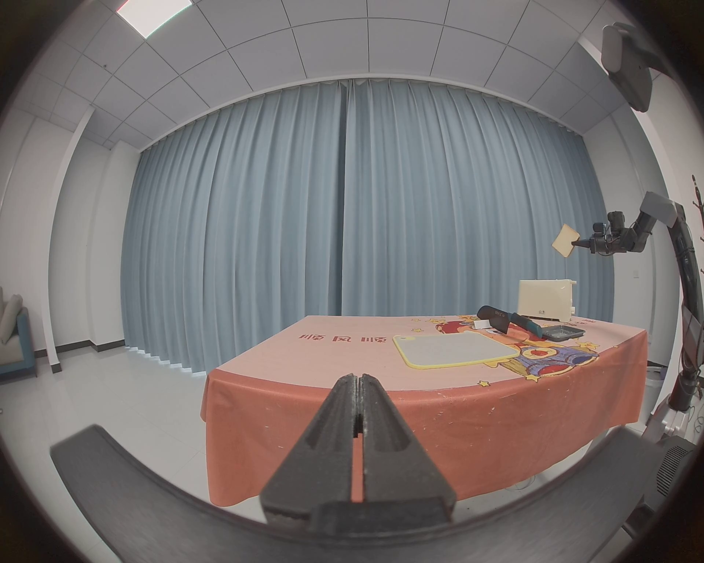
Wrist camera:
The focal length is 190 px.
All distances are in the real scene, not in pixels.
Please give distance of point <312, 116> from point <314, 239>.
approximately 1.13 m
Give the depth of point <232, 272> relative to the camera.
approximately 1.36 m
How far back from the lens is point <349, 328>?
approximately 0.60 m
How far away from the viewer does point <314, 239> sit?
approximately 1.30 m
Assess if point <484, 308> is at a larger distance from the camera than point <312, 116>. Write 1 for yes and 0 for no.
0
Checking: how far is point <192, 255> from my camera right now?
approximately 1.39 m
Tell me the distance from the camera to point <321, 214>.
approximately 1.30 m
